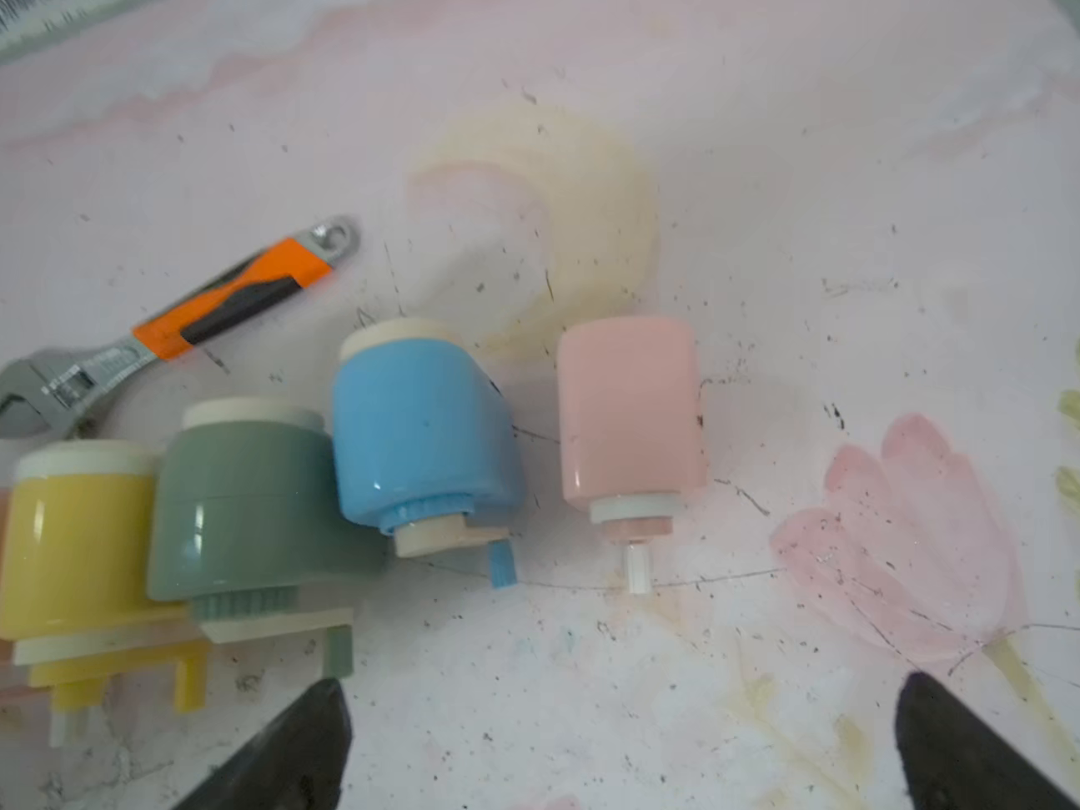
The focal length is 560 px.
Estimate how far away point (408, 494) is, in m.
0.194
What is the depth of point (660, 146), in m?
0.323
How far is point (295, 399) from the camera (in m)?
0.291
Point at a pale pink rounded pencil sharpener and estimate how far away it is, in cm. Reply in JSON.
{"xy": [625, 361], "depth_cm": 20.4}
